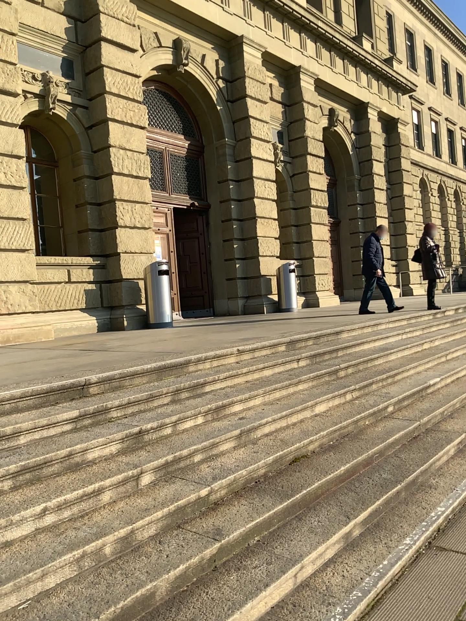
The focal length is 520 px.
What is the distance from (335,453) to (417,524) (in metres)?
0.77

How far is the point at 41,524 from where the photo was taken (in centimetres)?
248

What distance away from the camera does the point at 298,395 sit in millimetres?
4711

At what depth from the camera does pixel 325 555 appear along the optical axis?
2.82 m

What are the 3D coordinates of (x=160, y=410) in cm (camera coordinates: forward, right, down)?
(382, -53, 79)

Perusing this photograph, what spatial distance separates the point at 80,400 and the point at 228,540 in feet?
4.97

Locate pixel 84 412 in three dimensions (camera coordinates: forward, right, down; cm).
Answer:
(347, -99, 73)

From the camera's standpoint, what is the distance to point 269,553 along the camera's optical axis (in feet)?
8.80

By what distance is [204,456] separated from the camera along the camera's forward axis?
3389 millimetres

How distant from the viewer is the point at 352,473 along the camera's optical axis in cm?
360

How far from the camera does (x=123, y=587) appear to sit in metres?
2.26

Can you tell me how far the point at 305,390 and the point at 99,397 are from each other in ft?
6.54

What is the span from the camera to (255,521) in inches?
112

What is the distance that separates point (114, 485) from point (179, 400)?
1.25 metres

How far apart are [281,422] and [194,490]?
1.26 m

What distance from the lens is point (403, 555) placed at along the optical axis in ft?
9.42

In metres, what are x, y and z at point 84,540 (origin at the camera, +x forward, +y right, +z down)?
(2.46, -0.70, 1.13)
